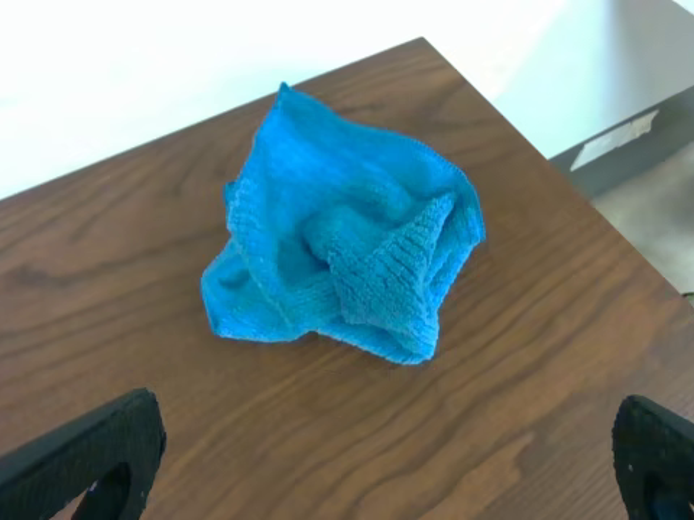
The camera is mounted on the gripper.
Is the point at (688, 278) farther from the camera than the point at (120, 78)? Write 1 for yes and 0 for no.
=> 1
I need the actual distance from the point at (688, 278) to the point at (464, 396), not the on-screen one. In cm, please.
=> Best guess: 122.1 cm.
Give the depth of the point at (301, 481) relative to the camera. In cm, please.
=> It's roughly 26.3 cm from the lens.
